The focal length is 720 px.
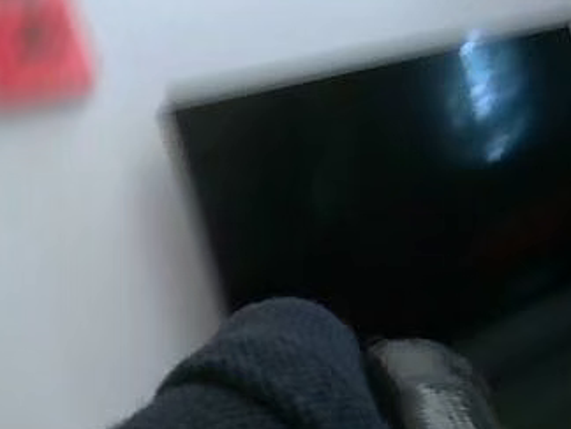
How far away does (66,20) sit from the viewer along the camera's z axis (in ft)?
3.706

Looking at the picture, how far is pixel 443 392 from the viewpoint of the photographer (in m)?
0.071

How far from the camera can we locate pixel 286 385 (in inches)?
2.57

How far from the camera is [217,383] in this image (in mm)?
67
